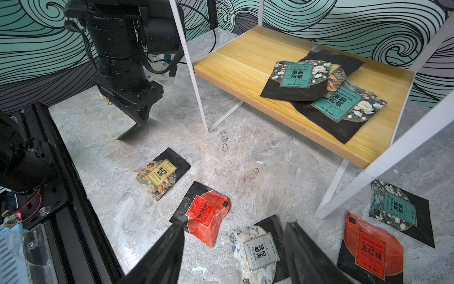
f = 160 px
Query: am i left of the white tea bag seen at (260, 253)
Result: Yes.
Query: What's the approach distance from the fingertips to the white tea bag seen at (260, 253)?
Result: 86 mm.
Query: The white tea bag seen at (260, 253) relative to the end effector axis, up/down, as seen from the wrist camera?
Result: Down by 169 mm.
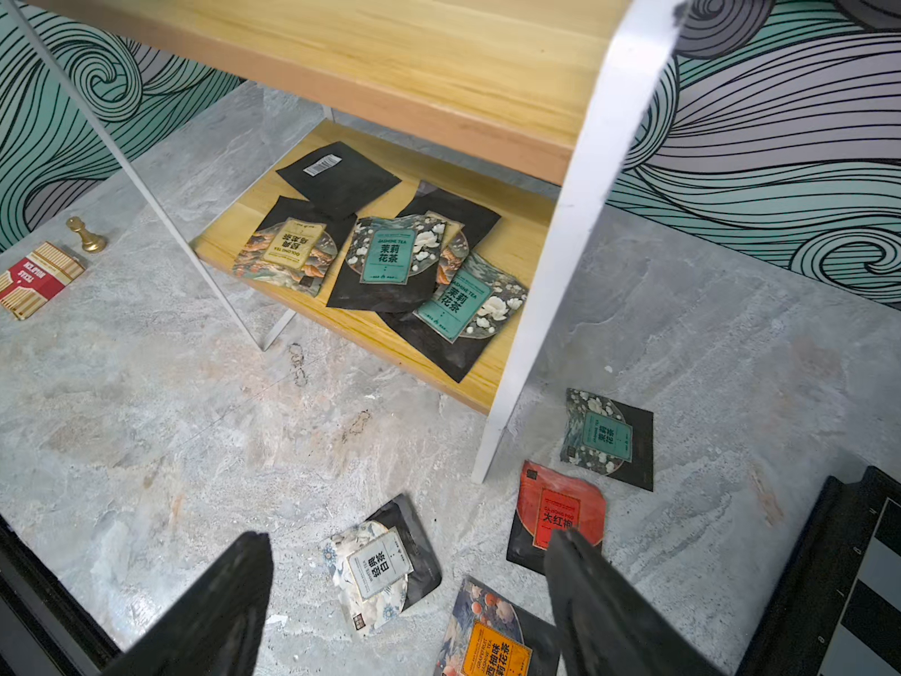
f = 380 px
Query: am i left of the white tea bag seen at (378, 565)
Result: No.
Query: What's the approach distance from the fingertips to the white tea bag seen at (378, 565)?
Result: 156 mm.
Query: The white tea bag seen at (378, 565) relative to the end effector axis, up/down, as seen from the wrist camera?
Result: Down by 239 mm.
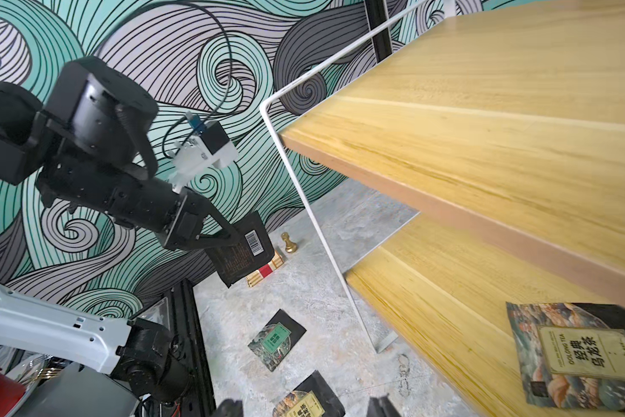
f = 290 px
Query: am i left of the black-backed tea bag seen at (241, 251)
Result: No.
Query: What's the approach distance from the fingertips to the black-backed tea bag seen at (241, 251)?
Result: 297 mm.
